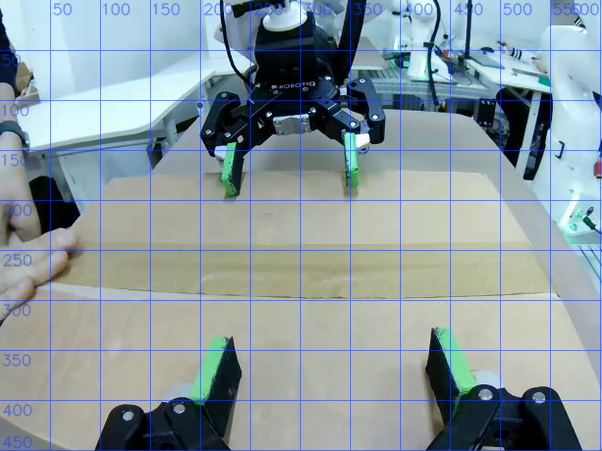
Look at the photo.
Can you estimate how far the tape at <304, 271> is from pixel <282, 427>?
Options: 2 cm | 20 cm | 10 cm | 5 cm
10 cm
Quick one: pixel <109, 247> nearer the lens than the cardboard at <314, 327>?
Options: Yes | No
No
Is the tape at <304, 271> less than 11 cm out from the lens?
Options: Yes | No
No
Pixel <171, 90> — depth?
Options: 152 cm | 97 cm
97 cm
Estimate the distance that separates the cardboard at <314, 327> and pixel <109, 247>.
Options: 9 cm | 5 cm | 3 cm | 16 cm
16 cm
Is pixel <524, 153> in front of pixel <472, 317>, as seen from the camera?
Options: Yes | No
No
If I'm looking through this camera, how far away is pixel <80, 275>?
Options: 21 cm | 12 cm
21 cm
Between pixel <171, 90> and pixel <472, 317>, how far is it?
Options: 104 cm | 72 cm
104 cm
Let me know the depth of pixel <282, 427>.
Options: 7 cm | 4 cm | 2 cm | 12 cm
12 cm
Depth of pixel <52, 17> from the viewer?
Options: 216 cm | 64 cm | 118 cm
118 cm
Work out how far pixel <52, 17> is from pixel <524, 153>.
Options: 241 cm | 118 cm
241 cm
